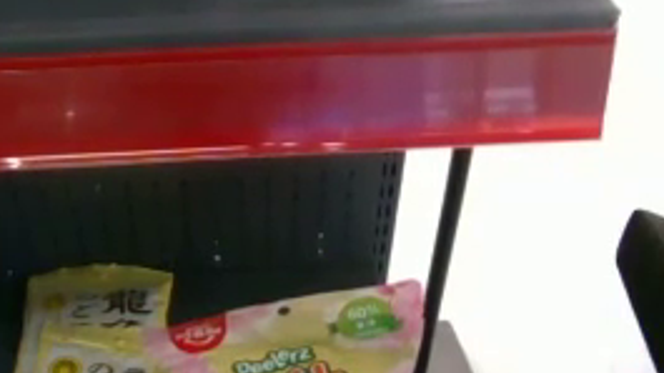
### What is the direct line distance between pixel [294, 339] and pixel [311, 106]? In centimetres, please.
It comes to 24.1 cm.

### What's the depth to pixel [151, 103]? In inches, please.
The camera is 11.7 in from pixel [151, 103].

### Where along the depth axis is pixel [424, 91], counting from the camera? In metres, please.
Approximately 0.319 m.

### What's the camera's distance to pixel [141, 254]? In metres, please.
Pixel [141, 254] sits about 0.779 m away.

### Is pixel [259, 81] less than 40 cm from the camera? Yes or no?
Yes.

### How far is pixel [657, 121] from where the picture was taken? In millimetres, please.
I'd estimate 2025 mm.

